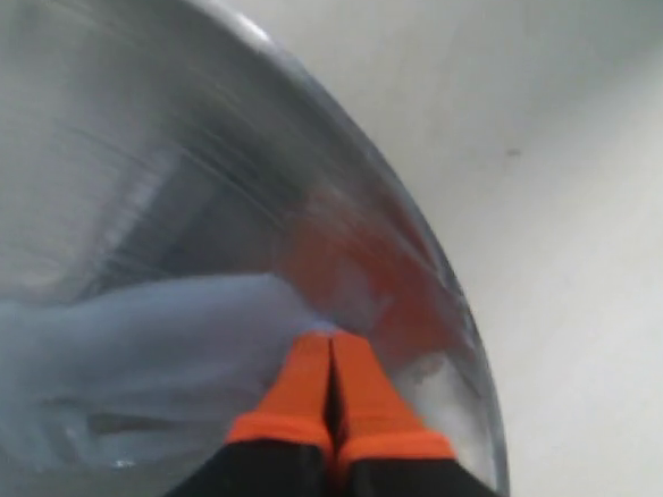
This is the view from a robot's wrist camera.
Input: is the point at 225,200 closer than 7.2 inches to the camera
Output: Yes.
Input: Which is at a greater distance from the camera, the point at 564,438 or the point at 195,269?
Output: The point at 564,438.
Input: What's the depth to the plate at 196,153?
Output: About 4.4 inches.
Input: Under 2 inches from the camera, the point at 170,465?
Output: No.
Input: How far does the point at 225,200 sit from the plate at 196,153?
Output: About 0.4 inches.
